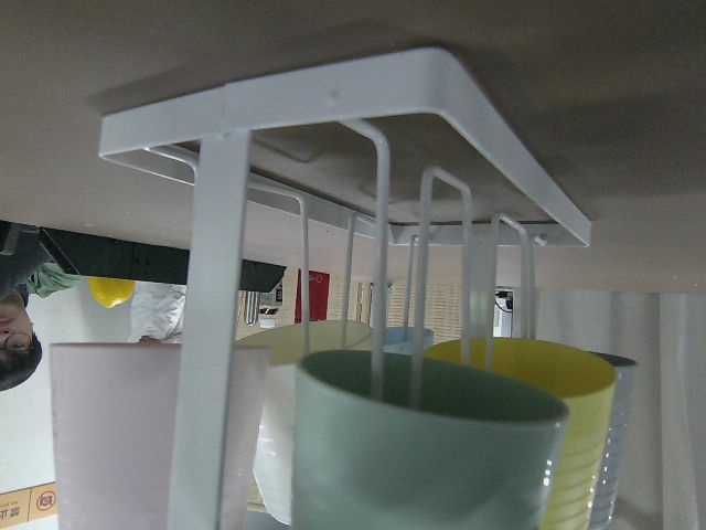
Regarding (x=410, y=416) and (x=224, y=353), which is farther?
(x=224, y=353)

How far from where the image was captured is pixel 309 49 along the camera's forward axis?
0.121 m

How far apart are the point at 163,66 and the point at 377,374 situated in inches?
4.13

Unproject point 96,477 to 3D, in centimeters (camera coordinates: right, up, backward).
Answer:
(-7.7, -6.3, -15.4)

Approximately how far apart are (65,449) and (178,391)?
4.1 centimetres

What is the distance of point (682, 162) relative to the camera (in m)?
0.181

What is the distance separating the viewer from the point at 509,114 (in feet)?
0.490

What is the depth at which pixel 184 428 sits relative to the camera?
14.0cm

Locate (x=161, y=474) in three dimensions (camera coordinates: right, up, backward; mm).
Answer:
(-58, -62, -155)

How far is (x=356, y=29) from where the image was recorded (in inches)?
4.35

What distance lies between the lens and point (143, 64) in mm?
136

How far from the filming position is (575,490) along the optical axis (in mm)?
179

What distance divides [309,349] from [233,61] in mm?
161

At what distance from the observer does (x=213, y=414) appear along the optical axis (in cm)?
13.6

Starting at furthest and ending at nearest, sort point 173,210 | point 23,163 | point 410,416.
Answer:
point 173,210
point 23,163
point 410,416

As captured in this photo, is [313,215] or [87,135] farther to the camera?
[313,215]

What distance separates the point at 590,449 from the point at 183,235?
0.441m

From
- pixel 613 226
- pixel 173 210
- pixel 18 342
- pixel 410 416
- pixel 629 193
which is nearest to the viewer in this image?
pixel 410 416

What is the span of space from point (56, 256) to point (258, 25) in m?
0.539

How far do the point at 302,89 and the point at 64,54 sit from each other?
6.3 cm

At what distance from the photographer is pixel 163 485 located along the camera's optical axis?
0.507 ft

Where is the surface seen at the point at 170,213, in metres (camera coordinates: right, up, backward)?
(-0.139, 0.041, -0.389)
